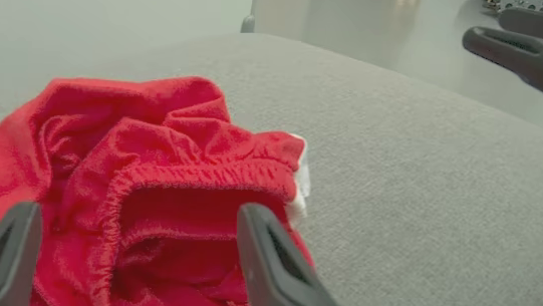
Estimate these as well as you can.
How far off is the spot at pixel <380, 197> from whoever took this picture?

36.8 cm.

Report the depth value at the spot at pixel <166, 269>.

20.4 cm.

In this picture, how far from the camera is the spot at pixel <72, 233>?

18.3 cm.

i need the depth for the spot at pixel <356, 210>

34.5 cm.

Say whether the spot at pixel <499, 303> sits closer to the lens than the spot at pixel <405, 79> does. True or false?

True.

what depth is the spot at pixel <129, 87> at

19.6 cm.

